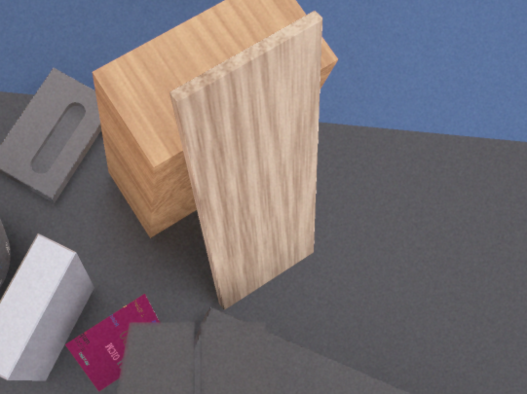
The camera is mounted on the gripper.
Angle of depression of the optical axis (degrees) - 73 deg
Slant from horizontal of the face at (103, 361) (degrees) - 55 deg
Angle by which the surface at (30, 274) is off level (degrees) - 0 deg
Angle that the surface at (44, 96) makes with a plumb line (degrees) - 90 deg
